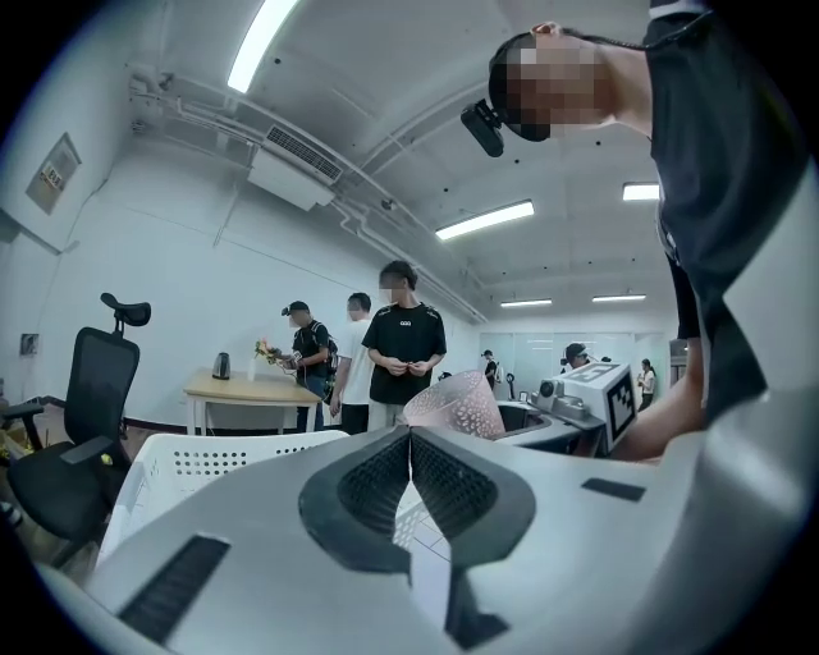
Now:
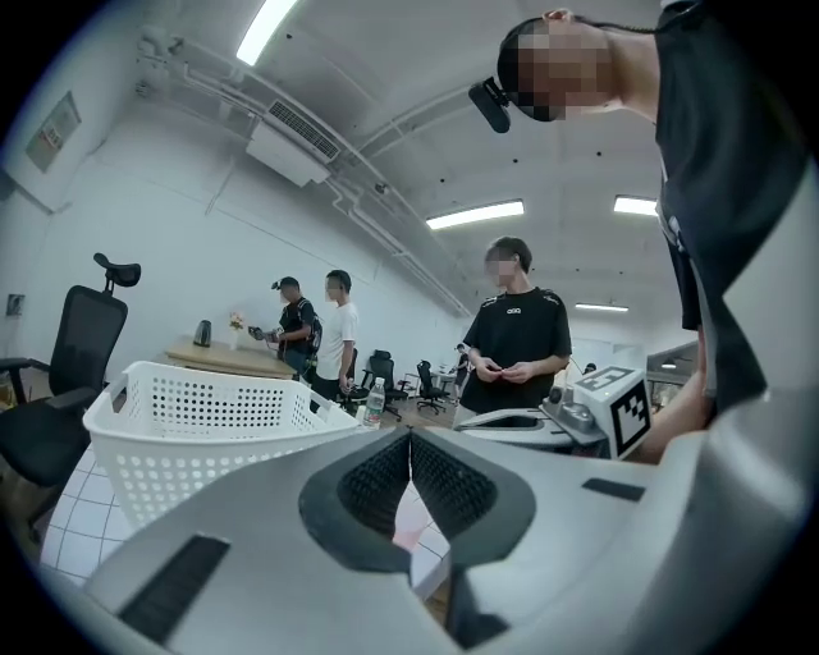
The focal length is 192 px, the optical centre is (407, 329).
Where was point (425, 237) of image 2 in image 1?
[435, 248]
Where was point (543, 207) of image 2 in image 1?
[551, 205]
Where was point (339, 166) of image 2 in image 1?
[343, 187]
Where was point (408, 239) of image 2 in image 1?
[418, 252]
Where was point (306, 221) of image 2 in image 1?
[315, 244]
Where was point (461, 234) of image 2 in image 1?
[470, 241]
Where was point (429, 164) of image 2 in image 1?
[431, 175]
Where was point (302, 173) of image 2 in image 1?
[306, 197]
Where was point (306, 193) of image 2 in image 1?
[312, 217]
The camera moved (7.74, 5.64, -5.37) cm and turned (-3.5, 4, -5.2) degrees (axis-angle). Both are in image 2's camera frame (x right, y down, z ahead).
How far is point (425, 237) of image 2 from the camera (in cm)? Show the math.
Same point in image 1: (435, 248)
Lens distortion: small
Corrected for the turn = (435, 248) rotated by (3.5, -4, 5.2) degrees = (430, 237)
Disparity in x = 430 - 425 = 5 px, too small to triangulate
Depth by eye ≈ 385.3 cm
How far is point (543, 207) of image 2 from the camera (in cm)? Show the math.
Same point in image 1: (551, 205)
Lens distortion: too large to triangulate
Depth by eye ≈ 235.1 cm
